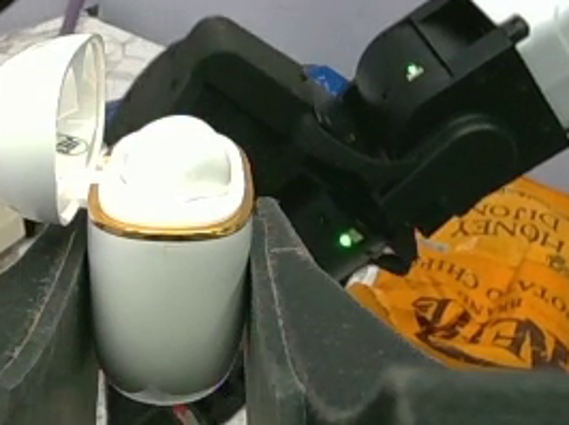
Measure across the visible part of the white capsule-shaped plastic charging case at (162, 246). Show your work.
Real span ≈ 5.2 cm
Opposite edges: (32, 47), (234, 356)
Apparent span = √((234 - 32)² + (356 - 47)²) = 369 px
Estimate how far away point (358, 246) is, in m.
0.346
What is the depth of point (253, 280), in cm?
10.5
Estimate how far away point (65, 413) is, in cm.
9.4
